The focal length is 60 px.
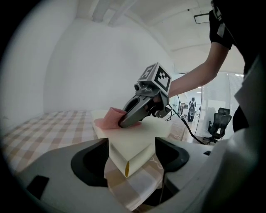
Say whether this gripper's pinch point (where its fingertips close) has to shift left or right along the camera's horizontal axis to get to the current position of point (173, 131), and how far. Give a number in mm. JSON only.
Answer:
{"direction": "right", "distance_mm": 201}

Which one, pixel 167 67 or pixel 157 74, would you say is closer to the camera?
pixel 157 74

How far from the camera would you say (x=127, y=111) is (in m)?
0.159

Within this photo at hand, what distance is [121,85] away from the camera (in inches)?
28.27

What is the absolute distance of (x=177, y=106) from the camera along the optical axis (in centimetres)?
228.3

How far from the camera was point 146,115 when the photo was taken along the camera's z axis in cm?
16.5

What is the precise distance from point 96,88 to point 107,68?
24.7 centimetres

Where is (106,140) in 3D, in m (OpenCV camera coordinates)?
(-0.035, 0.045, 0.072)

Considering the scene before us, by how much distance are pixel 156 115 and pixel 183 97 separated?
4.192 metres

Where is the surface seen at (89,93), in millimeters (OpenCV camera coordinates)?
(-418, -118, 516)

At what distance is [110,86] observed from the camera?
2.086 feet

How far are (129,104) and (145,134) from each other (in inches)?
4.07

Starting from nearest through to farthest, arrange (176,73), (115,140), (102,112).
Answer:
(115,140) → (102,112) → (176,73)

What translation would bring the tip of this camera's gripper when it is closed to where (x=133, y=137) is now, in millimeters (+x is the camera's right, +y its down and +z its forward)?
(-8, 14, 16)

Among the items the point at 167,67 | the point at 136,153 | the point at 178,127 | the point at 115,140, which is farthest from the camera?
the point at 167,67

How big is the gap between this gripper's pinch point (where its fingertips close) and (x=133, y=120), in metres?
0.049

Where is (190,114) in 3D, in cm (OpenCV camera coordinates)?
(296.7, 41.4, 260.3)

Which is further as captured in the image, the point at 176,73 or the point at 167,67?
the point at 176,73

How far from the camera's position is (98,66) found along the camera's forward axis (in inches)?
20.56

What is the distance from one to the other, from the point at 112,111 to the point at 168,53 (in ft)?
8.726

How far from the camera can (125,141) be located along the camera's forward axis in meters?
0.112

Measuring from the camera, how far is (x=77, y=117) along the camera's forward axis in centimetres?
33.4

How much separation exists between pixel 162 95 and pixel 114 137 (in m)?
0.145

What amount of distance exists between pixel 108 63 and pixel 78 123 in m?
0.646

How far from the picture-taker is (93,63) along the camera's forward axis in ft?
1.606

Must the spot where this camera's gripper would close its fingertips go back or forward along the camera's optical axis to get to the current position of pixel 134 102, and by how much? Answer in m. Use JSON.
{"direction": "forward", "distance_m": 0.084}
